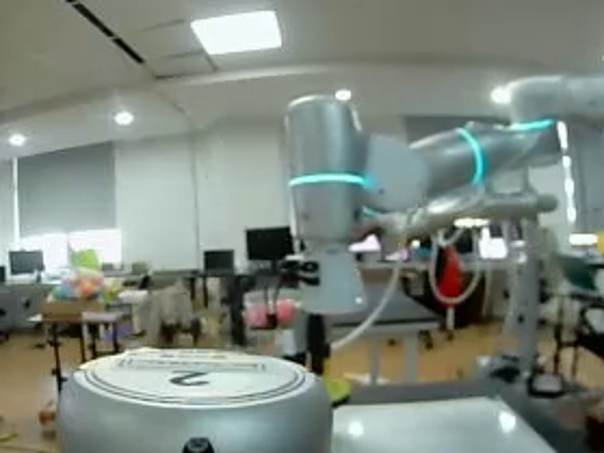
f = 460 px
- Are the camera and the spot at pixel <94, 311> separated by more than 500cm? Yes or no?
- No.
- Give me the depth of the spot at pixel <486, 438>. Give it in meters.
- 0.569m.
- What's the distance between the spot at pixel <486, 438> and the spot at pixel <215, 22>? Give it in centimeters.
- 309.2cm.
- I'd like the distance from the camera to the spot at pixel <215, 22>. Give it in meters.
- 2.989m.
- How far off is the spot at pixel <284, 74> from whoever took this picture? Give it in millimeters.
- 3991mm.
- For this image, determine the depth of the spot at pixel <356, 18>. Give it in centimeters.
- 319.1cm.
